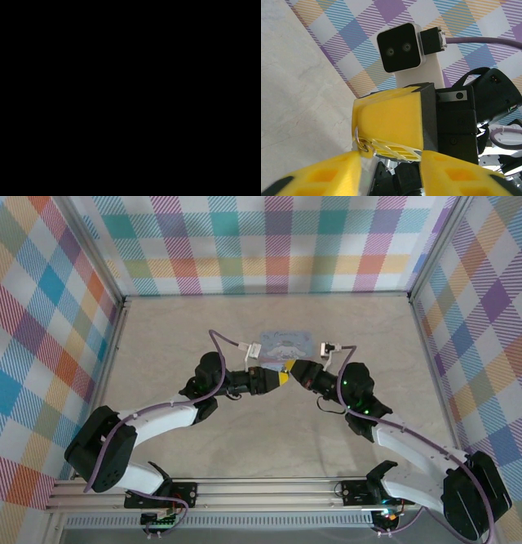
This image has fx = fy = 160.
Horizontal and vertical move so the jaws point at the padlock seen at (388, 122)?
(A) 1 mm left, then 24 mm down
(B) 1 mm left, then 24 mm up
(B)
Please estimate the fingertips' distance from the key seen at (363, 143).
20 mm.
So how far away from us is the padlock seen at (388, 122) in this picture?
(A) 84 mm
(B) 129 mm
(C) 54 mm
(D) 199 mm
(A)
